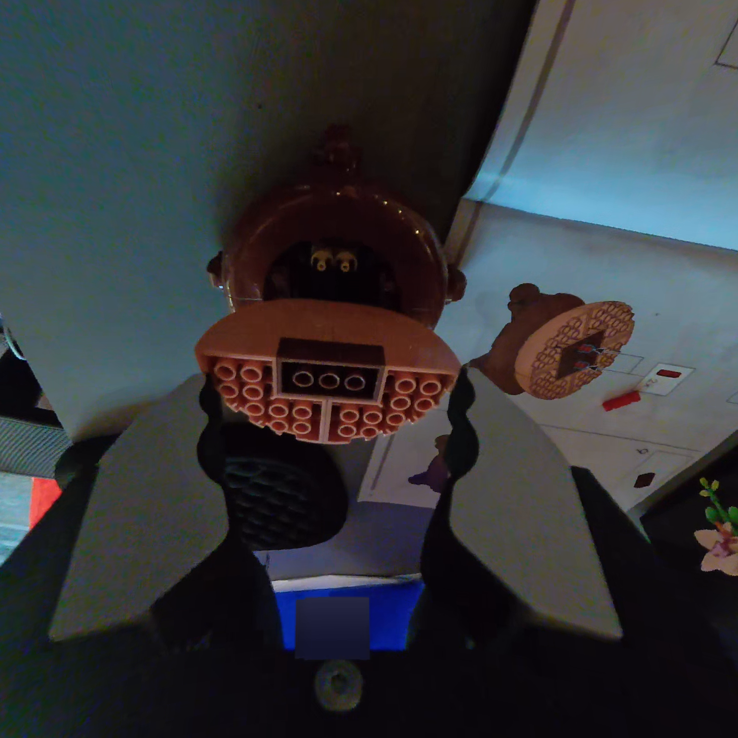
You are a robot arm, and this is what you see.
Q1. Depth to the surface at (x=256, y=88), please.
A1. 0.126 m

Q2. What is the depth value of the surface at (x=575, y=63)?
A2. 0.117 m

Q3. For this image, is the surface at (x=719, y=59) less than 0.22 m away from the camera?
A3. yes

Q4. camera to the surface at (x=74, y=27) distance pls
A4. 0.116 m

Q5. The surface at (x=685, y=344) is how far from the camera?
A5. 0.185 m

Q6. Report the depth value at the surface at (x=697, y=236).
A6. 0.152 m

